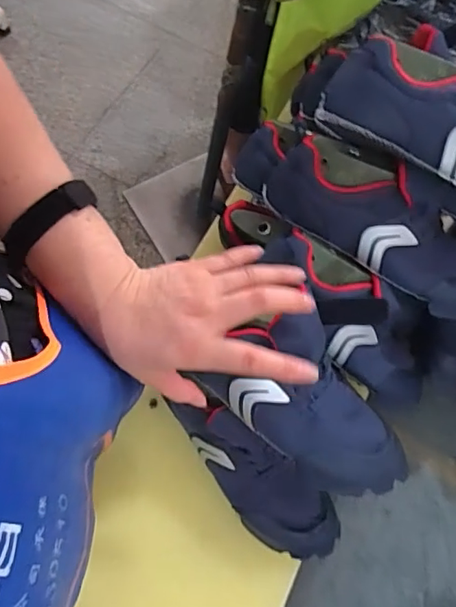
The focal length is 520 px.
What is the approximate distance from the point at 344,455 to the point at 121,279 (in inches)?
9.88

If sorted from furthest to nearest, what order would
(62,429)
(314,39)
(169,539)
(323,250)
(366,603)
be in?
(314,39) > (366,603) > (169,539) > (323,250) > (62,429)

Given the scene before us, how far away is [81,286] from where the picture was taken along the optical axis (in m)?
0.380

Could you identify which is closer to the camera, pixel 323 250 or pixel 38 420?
pixel 38 420

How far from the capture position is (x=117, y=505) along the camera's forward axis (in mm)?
583

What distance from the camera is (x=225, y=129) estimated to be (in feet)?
4.085

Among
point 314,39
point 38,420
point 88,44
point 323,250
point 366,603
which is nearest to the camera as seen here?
point 38,420

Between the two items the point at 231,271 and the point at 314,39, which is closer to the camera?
the point at 231,271

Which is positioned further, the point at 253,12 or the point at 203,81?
the point at 203,81

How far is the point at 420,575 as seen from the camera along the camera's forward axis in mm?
659

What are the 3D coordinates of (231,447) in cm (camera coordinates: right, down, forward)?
(0.2, 14.1, 54.8)

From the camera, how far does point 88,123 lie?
158.4cm

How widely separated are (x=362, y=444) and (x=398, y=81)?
0.316 metres

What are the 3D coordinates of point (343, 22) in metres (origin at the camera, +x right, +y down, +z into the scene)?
(0.171, -0.420, 0.739)

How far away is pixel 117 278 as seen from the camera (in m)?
0.386

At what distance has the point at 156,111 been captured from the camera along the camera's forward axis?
5.398ft

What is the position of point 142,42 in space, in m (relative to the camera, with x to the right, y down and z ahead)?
(-0.303, -0.924, 1.715)

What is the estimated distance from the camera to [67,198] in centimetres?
36.4

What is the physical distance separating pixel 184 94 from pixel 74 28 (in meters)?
0.465

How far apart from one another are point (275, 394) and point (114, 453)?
0.223 meters

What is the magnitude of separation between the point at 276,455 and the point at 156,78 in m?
1.500

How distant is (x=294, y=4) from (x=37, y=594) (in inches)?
30.12

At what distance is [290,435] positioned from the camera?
0.490 m
